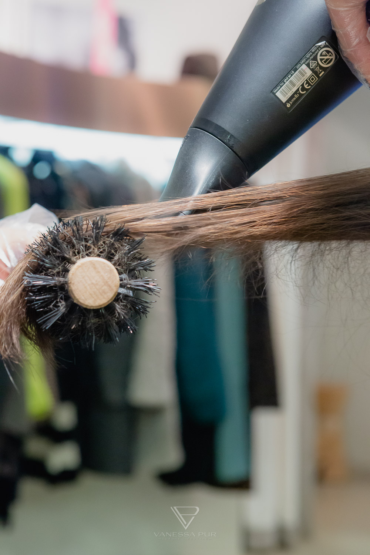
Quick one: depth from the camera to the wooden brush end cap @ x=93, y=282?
Approx. 7.4 inches.
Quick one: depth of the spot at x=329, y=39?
Approx. 8.3 inches.
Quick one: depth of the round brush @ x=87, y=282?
Approx. 7.4 inches.
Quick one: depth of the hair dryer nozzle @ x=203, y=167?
Approx. 9.0 inches.
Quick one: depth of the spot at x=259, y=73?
Approx. 8.6 inches.
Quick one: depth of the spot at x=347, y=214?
Approx. 8.4 inches.
